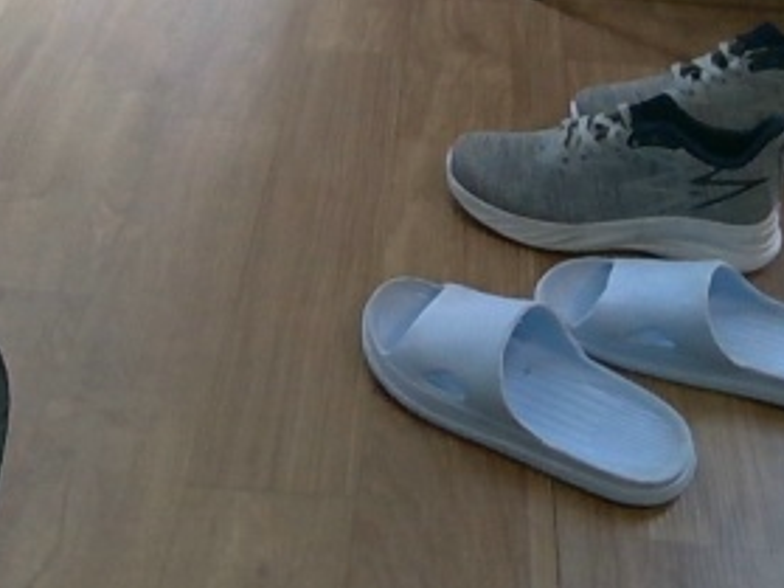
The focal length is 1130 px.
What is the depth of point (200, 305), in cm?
79.4
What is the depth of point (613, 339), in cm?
75.3
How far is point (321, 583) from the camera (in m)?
0.619
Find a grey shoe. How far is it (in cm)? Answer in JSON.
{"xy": [628, 181], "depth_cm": 84.6}
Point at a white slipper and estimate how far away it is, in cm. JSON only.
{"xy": [479, 364], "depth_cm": 69.8}
